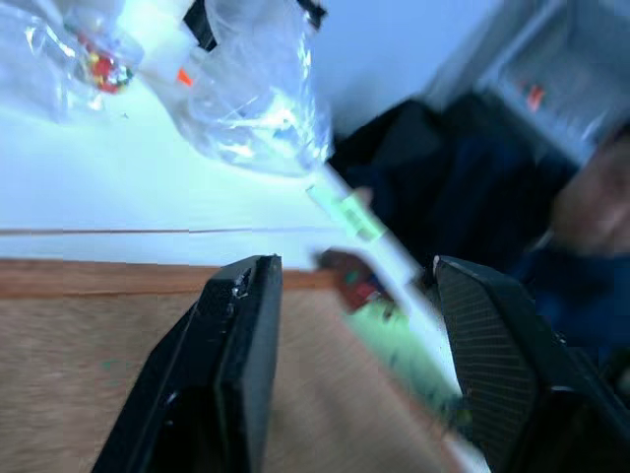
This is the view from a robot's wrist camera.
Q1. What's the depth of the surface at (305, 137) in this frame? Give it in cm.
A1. About 46.8 cm

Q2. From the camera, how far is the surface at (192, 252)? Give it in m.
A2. About 0.252 m

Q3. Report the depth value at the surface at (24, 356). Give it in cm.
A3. About 13.4 cm

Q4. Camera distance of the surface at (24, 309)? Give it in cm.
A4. About 14.5 cm

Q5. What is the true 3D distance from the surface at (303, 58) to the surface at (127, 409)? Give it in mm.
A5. About 409 mm

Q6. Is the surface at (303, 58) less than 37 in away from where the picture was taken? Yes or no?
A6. Yes

